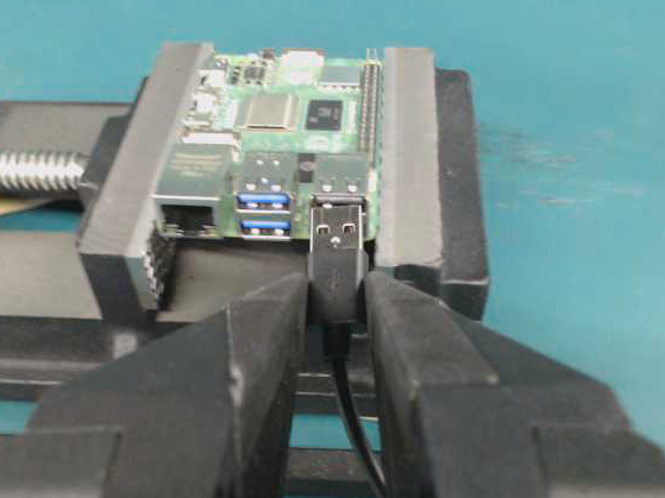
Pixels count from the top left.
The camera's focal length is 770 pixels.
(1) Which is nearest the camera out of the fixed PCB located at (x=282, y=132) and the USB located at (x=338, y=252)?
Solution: The USB.
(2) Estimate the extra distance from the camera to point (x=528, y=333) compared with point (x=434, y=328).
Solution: 13.5 centimeters.
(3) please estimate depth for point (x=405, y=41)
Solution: 37.1 centimeters.
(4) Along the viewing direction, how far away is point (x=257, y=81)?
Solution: 24.6 centimeters.
